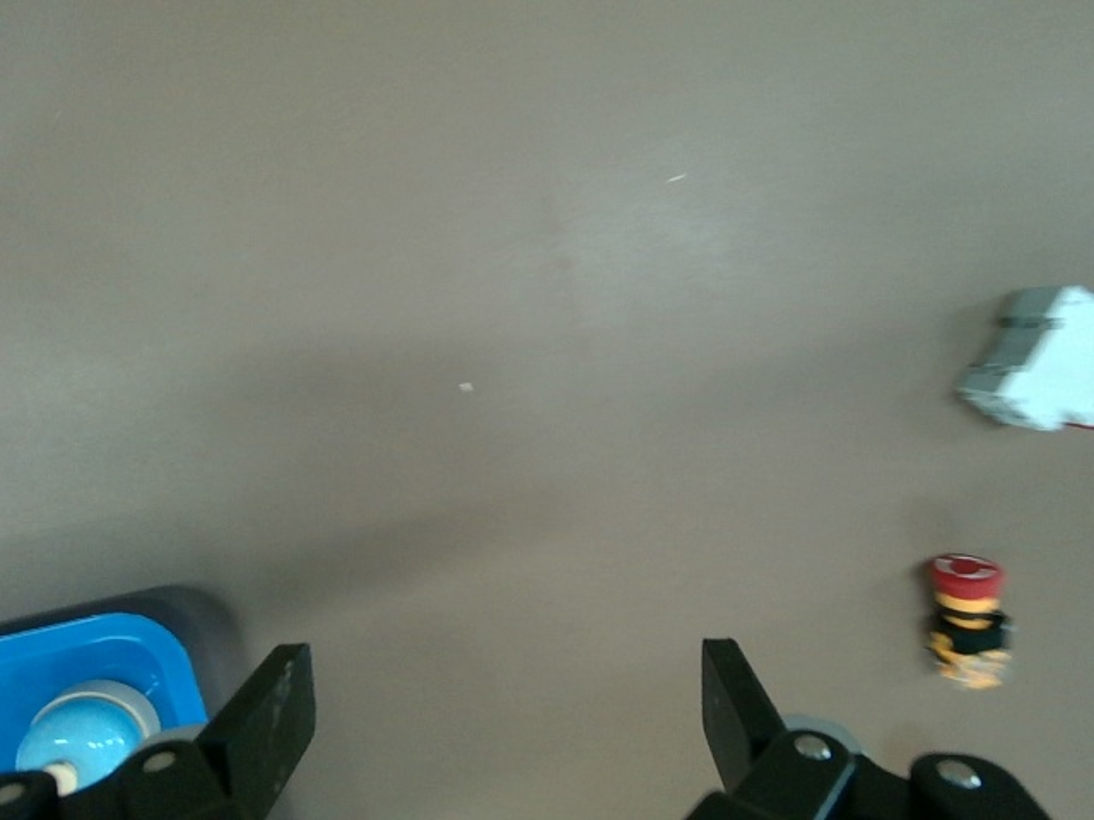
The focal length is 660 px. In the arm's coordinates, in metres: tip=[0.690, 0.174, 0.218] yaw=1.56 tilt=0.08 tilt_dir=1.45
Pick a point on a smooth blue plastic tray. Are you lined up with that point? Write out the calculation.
Smooth blue plastic tray: pixel (130, 650)
Spot straight below the gripper: (496, 467)
Offset right in the picture: about -0.208 m
Offset up in the picture: about -0.097 m
Picture right, in the arm's axes = (cos(yaw), sin(yaw)) = (cos(1.56), sin(1.56)) = (0.011, 1.000)
Picture up, in the arm's axes = (-sin(yaw), cos(yaw)) = (-1.000, 0.011)
Move = offset right * picture right + offset up * picture up = -0.208 * (0.011, 1.000) + (-0.097) * (-1.000, 0.011) = (0.095, -0.209) m
New position = tip + move = (0.690, 0.174) + (0.095, -0.209) = (0.785, -0.035) m
Distance to move = sqrt(0.095^2 + (-0.209)^2) = 0.230 m
Lined up (within 0.02 m)? 0.230 >= 0.02, so no
